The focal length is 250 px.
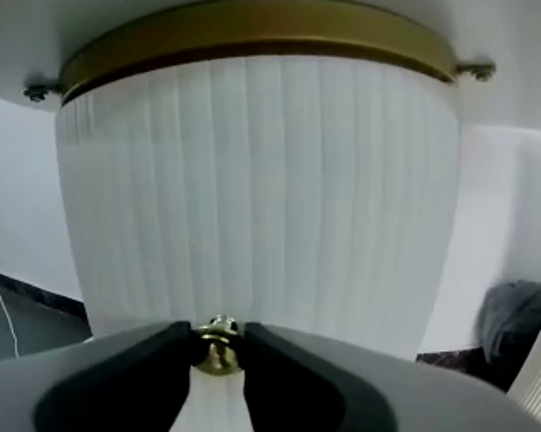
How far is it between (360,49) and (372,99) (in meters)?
0.021

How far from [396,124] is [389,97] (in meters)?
0.012

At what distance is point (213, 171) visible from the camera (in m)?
0.099

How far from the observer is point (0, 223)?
770 millimetres

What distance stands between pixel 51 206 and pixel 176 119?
0.977m

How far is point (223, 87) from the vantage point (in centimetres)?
9.0

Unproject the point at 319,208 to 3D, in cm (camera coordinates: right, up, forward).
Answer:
(2.0, 0.3, 10.7)

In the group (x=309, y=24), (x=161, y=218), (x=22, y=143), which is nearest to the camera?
(x=309, y=24)

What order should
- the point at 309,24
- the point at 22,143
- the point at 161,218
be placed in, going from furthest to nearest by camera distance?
the point at 22,143 → the point at 161,218 → the point at 309,24

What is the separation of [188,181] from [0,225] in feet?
4.534

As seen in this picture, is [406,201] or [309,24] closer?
[309,24]

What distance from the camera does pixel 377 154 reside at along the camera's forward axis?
0.106 m

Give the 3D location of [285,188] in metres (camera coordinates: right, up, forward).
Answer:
(0.006, 0.011, 0.103)

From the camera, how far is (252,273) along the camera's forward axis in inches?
4.33

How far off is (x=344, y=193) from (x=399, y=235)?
0.127 feet

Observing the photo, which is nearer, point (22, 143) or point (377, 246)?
point (377, 246)

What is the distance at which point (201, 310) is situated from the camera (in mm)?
112

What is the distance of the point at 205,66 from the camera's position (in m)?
0.087

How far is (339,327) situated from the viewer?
0.124 m

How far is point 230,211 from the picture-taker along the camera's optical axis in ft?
0.338

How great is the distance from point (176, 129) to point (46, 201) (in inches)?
39.15

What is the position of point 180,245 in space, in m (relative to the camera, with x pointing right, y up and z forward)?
(-0.039, -0.013, 0.106)

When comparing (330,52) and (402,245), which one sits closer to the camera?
(330,52)
